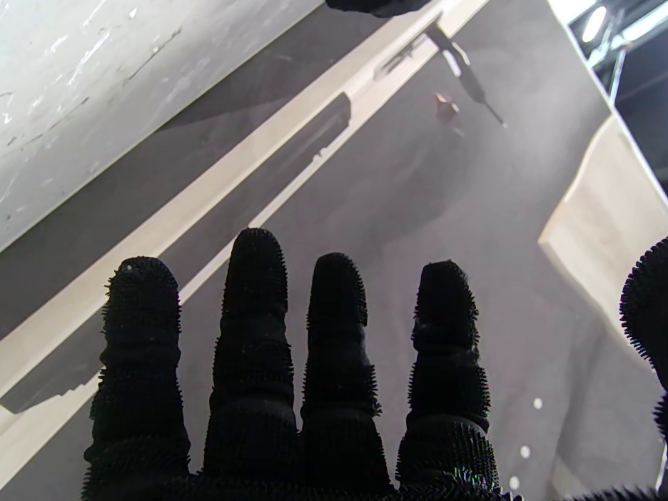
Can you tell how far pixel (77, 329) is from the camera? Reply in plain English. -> The camera is separated from pixel (77, 329) by 40.9cm.
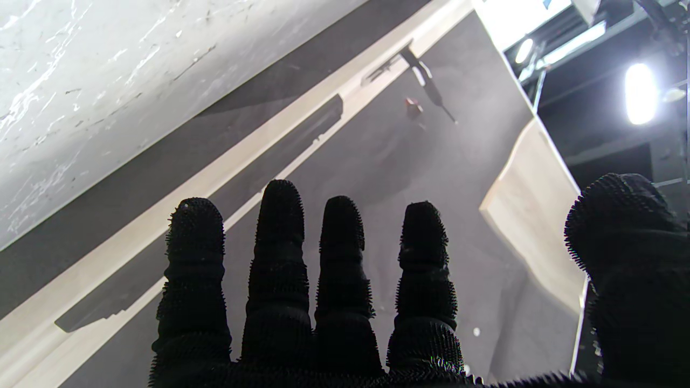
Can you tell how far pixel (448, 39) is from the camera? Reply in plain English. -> The camera is separated from pixel (448, 39) by 88.6cm.
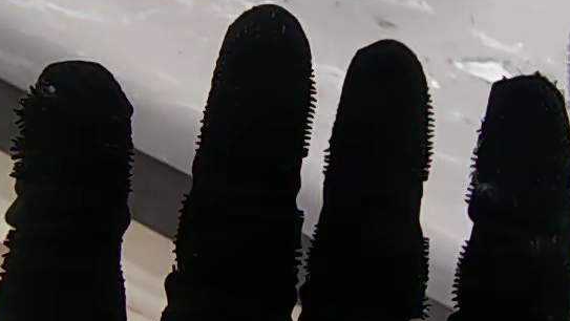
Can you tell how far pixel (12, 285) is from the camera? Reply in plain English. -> The camera is separated from pixel (12, 285) by 10.2cm.
